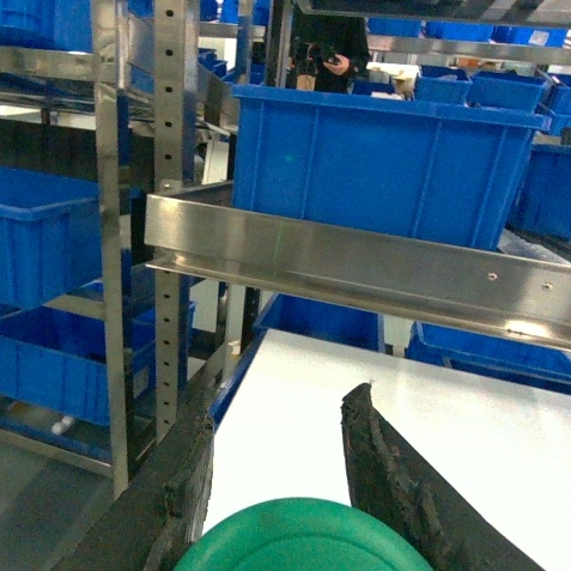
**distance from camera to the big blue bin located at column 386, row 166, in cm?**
About 55.5 cm.

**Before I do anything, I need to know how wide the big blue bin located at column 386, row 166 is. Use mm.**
About 148 mm.

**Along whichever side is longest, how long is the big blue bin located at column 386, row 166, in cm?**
About 32.2 cm.

